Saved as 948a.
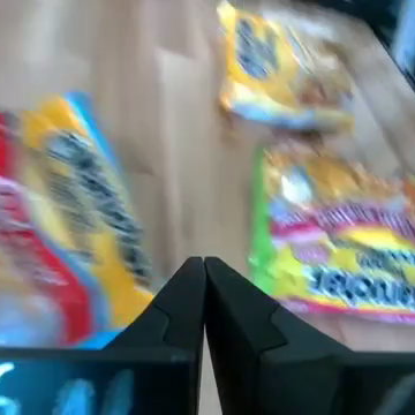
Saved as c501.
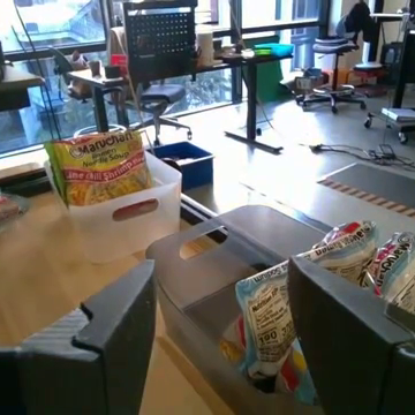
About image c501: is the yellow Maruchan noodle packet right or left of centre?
left
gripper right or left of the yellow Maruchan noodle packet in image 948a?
left
